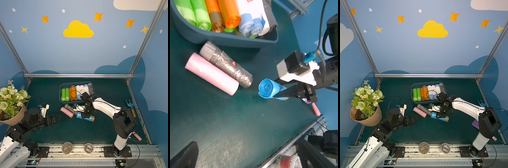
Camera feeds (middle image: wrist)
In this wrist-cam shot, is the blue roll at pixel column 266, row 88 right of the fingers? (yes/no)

Yes.

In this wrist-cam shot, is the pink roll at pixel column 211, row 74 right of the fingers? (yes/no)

No.

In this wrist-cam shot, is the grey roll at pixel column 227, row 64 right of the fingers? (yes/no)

No.

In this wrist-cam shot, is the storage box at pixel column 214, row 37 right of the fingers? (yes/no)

No.

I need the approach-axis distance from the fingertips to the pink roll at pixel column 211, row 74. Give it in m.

0.154

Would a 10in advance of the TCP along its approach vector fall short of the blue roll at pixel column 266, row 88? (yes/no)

No.

